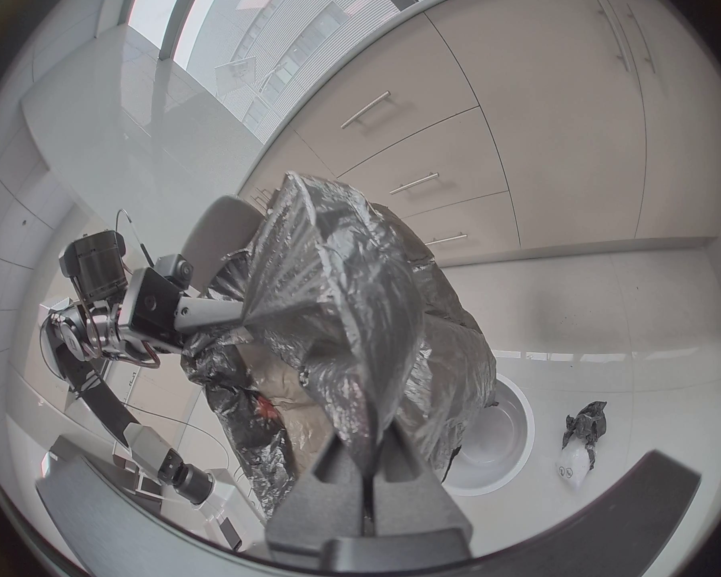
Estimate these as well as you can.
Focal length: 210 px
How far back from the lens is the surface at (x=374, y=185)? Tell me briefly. That's 0.595 meters.
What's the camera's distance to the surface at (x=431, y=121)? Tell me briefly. I'd say 0.377 meters.
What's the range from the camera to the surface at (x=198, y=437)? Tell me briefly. It's roughly 1.582 meters from the lens.
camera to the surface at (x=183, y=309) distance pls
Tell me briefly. The depth is 0.129 meters.
